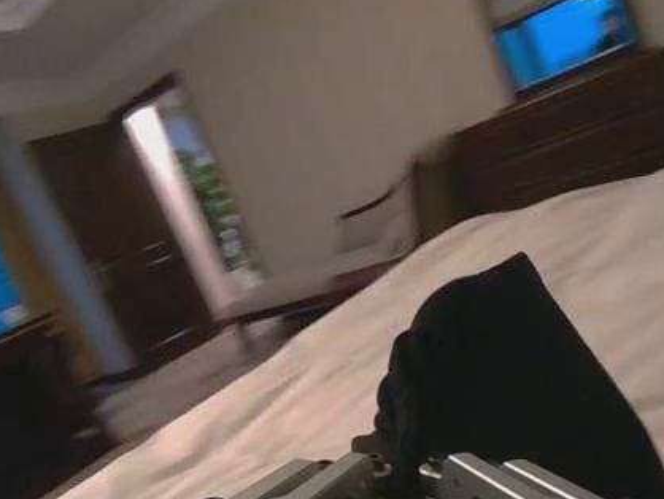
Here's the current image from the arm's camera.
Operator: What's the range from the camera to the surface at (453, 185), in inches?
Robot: 134.7 in
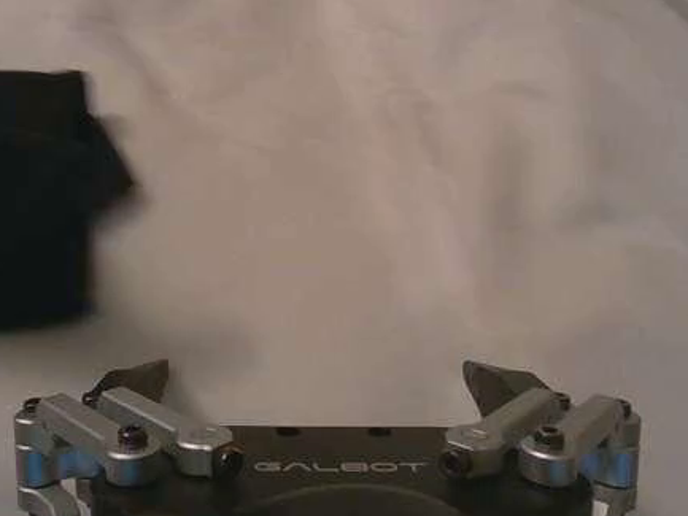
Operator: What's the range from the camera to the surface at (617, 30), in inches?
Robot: 13.5 in
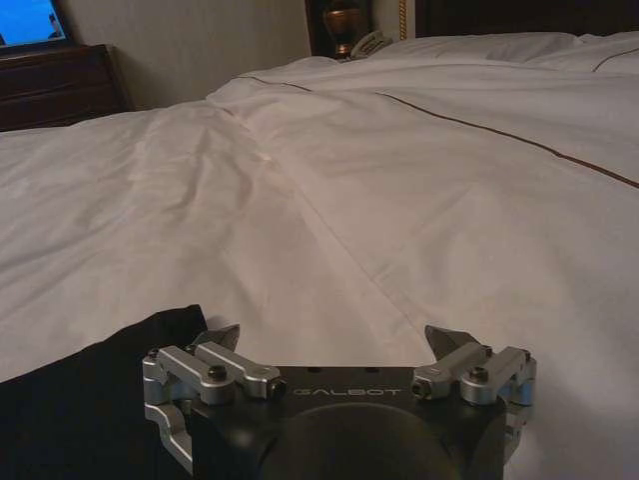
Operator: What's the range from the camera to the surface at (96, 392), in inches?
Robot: 10.2 in
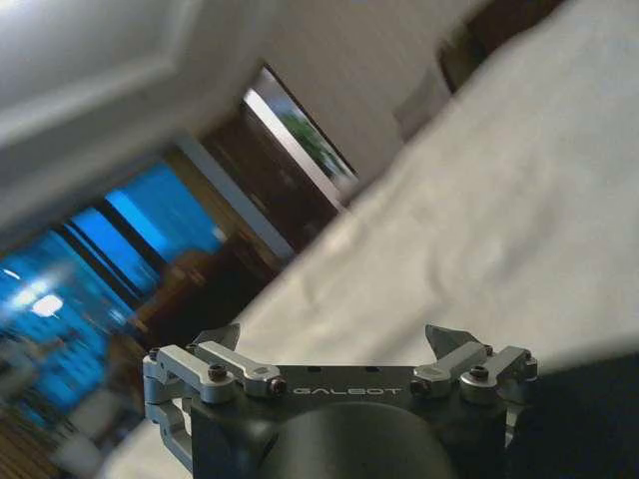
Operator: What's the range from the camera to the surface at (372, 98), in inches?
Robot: 155.6 in
